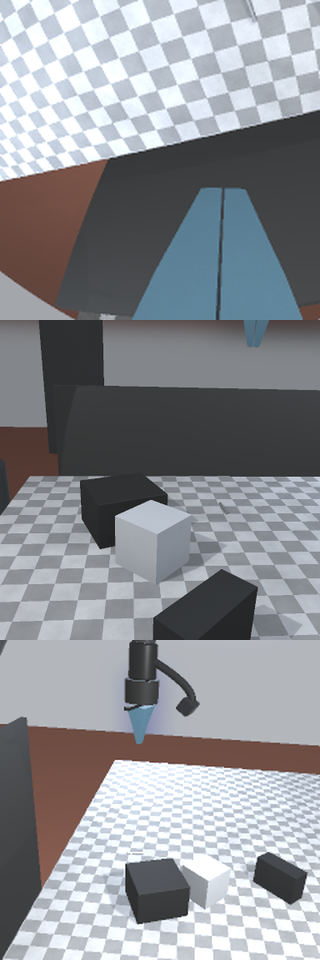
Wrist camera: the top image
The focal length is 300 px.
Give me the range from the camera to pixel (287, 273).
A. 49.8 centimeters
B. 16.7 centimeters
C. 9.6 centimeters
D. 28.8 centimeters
A

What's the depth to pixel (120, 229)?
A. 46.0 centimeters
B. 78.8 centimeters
B

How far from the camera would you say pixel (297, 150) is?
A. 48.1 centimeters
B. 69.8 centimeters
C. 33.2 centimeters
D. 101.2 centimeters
B

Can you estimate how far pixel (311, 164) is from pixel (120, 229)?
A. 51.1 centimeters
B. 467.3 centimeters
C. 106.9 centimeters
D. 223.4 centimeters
A

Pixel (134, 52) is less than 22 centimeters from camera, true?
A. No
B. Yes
A

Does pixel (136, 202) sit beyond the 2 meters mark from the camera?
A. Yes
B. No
B

